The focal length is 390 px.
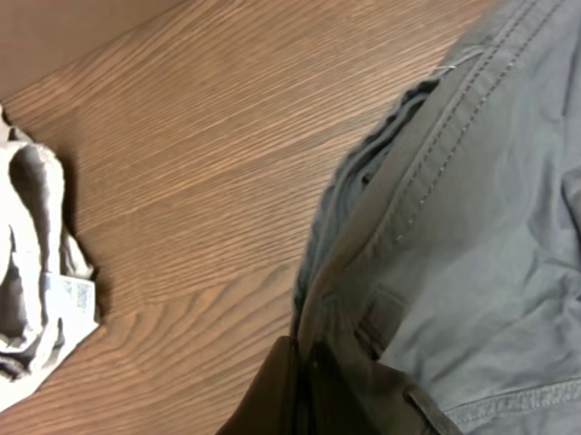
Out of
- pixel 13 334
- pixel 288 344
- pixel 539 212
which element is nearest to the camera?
pixel 288 344

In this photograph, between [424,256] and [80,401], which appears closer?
[424,256]

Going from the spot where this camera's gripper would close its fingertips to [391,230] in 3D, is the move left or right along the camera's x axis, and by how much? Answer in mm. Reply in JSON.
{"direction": "right", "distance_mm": 69}

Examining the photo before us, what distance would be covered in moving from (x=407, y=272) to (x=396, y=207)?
4.7 cm

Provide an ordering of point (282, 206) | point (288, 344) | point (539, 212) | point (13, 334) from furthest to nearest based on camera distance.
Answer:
point (13, 334)
point (282, 206)
point (539, 212)
point (288, 344)

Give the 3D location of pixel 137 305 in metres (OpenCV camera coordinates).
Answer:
(-0.139, 0.080, 0.362)

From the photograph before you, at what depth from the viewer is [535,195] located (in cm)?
26.3

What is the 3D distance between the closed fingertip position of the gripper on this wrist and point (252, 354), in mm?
249

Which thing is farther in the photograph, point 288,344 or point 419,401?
point 419,401

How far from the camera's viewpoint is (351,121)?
1.028ft

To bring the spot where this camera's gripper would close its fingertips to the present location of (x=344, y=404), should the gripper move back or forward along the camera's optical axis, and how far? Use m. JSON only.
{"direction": "back", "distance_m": 0.033}

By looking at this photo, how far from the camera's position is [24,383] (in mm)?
378

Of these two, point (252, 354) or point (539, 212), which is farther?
point (252, 354)

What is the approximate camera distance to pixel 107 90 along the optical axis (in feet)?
1.25

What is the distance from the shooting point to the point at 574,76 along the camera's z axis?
0.836 ft

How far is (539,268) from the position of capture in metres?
0.26

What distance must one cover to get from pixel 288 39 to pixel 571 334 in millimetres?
309

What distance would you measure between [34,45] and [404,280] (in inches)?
14.66

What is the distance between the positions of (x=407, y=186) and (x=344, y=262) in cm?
7.0

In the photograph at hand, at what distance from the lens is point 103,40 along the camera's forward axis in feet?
1.23

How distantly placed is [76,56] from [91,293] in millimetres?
229

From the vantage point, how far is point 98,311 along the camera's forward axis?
1.202 ft

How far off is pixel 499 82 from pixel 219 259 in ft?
0.83

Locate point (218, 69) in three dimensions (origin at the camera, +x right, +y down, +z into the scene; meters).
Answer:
(-0.063, -0.131, 0.349)

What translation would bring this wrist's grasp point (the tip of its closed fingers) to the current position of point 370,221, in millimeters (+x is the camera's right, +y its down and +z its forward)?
(55, -31, 185)

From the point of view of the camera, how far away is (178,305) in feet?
1.15

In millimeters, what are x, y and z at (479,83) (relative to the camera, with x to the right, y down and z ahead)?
(133, -94, 270)
